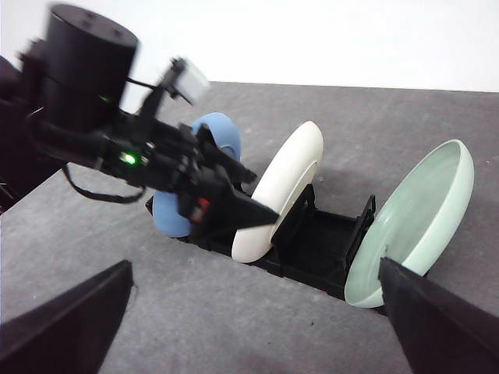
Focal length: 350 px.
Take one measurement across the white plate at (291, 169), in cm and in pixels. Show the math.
Physical span ≈ 16.4 cm
Opposite edges: (236, 260), (317, 127)
Span in pixels = √((317 - 236)² + (260 - 127)²) = 156 px
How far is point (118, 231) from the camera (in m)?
0.647
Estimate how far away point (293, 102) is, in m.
0.806
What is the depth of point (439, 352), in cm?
8.7
